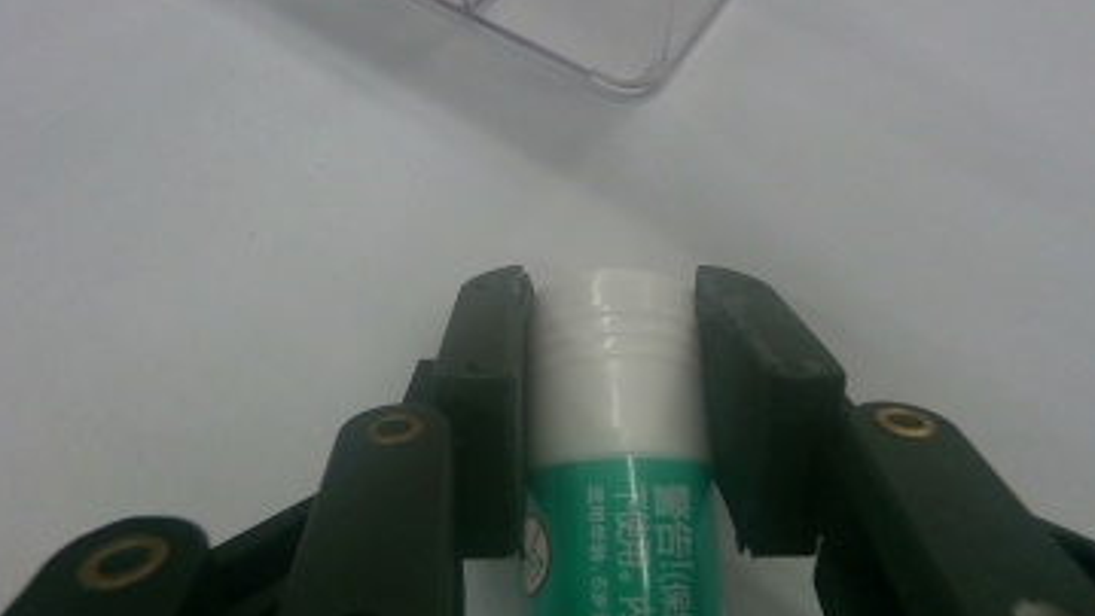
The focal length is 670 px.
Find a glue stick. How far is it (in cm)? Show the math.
Position in the image: (620, 535)
Endpoints: (529, 481), (709, 481)
Span in the image = 709 - 529 = 180 px
Real span ≈ 2.0 cm
Depth = focal length · real span / span in the image = 670 · 2.0 / 180 = 7.4 cm
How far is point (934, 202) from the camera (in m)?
0.124
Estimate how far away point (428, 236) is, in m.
0.121
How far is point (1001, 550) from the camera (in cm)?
5.4
